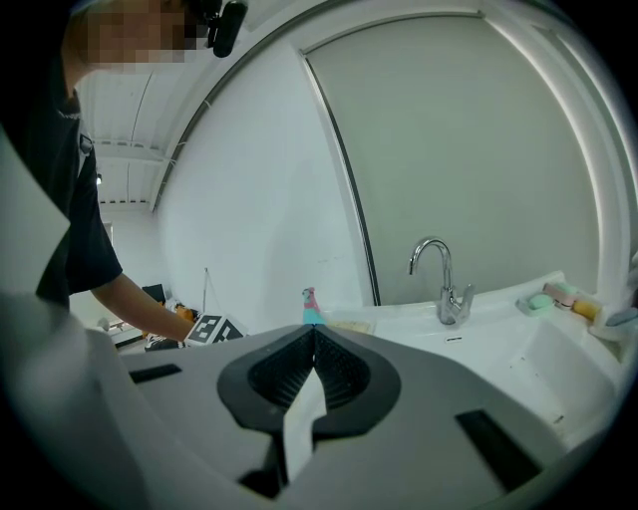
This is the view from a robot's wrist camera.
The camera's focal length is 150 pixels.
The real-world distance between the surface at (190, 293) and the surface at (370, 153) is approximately 207.4 cm.
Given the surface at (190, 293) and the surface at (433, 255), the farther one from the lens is the surface at (190, 293).
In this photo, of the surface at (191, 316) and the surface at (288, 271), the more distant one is the surface at (191, 316).
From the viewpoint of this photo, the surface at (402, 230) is 58.9 cm away.
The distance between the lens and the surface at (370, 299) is 61.3 cm.
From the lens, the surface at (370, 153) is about 59.4 cm away.
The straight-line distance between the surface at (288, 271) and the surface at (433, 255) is 62.8 cm.
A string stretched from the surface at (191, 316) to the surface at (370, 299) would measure 171.2 cm.
